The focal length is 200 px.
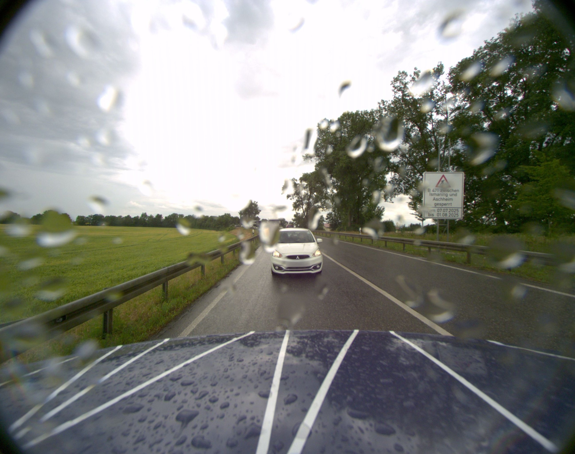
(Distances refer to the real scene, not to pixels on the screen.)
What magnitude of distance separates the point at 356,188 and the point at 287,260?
4372cm

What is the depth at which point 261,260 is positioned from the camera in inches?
403

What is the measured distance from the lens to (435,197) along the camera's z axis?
421 inches

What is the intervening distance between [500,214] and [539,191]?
811 inches

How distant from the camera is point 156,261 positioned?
14.4 meters

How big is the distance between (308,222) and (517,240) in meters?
63.4

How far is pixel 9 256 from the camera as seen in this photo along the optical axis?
16759mm

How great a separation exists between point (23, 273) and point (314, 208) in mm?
71782

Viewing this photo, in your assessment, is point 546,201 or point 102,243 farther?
point 102,243

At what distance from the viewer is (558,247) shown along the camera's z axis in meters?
10.4

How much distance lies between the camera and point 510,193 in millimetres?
28536

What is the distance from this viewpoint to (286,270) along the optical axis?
21.4 feet

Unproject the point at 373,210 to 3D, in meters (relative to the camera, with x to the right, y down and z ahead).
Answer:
(13.12, -2.98, 31.30)

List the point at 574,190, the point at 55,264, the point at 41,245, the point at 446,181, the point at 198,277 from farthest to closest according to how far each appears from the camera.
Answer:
the point at 41,245 > the point at 55,264 > the point at 574,190 > the point at 446,181 > the point at 198,277

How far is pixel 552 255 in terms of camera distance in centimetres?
992

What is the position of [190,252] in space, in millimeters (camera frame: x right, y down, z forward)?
(-9984, 2349, 20515)

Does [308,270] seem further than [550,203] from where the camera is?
No

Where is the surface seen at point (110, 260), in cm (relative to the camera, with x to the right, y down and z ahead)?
(-1351, 234, 1535)

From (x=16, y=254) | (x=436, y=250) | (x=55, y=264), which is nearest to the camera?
(x=436, y=250)

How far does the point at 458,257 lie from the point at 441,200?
328cm

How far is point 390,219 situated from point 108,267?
67943mm

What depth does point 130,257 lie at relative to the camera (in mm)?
17138

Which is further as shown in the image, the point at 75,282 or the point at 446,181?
the point at 446,181
